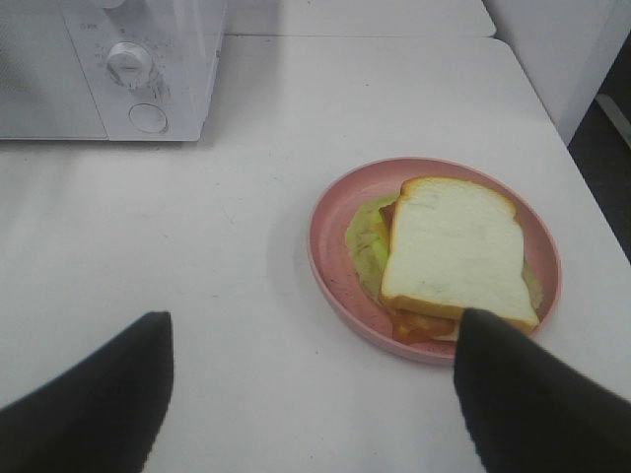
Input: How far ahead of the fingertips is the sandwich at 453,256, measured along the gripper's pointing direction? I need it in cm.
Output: Approximately 23.6 centimeters.
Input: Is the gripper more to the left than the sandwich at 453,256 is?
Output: Yes.
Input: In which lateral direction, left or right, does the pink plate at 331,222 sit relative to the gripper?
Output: Right.
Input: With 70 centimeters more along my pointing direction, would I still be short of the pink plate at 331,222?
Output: No.
